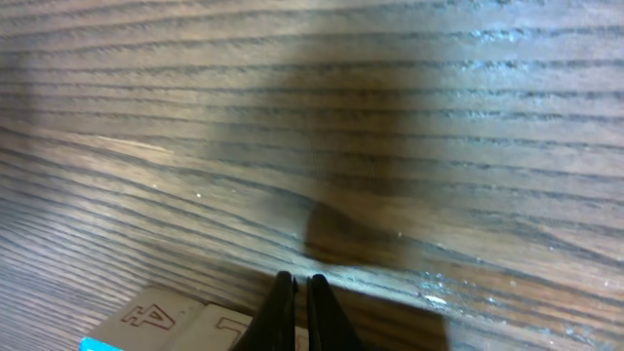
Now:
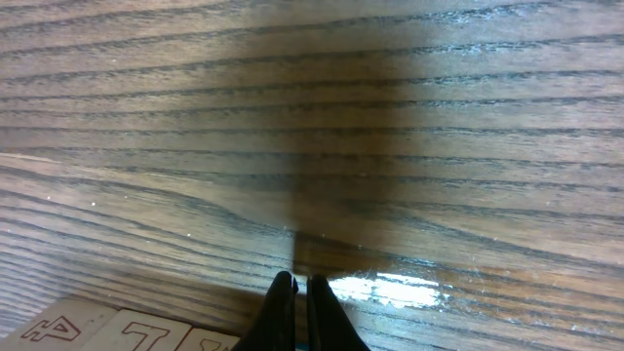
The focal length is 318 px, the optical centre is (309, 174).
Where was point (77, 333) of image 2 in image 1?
[172, 323]
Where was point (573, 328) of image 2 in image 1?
out of view
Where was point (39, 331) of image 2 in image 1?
[136, 316]
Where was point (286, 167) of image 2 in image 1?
[410, 173]
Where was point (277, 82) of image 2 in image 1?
[414, 87]
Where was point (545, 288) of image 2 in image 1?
out of view
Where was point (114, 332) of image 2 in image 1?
[207, 326]
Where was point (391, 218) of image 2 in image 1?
[517, 234]
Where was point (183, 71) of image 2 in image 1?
[317, 71]
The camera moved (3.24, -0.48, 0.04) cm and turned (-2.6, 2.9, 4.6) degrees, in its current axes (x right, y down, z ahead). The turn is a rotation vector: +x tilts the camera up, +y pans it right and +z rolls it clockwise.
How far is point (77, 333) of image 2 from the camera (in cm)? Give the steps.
In image 1: (172, 323)
Lens distortion: small
Corrected for the turn = (172, 323) rotated by (2.6, -2.9, -4.6) degrees = (168, 320)
Disparity in x = 168 - 77 = 91 px
Pixels from centre = 168 - 309 = -141 px
Depth = (focal length * move right - pixels from centre * move ahead) / disparity = (318 * 3.24 - (-141) * 0.04) / 91 = (1030.32 - (-5.64)) / 91 = 1035.96 / 91 = 11.4 cm
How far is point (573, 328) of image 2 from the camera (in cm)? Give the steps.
In image 1: out of view, so can't triangulate
Estimated depth: about 9.3 cm
